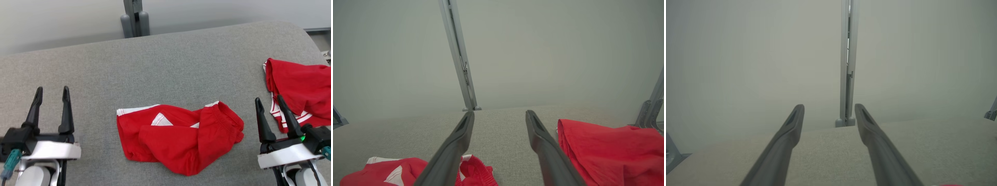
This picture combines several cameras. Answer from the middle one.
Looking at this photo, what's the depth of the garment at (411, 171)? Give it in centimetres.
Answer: 22.0 cm
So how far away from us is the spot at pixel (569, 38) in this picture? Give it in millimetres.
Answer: 576 mm
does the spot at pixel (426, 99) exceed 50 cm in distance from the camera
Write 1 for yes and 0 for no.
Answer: 1
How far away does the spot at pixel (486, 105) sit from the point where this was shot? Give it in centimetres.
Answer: 78.7 cm
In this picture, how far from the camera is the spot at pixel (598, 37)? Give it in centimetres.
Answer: 56.1 cm
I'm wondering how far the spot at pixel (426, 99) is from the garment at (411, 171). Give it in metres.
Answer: 0.643 m
